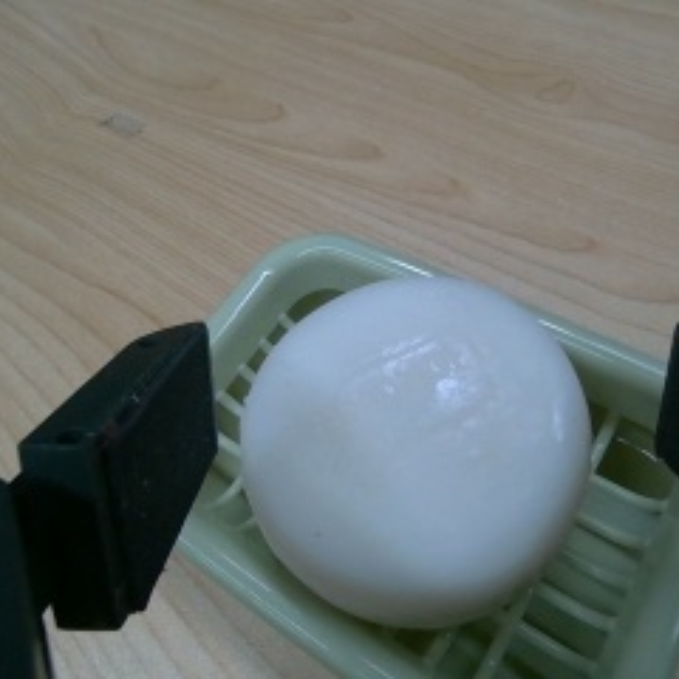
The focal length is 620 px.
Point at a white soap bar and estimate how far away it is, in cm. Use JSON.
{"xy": [420, 431], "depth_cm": 10.7}
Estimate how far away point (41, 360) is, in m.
0.198
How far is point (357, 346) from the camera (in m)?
0.117
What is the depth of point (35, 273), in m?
0.220
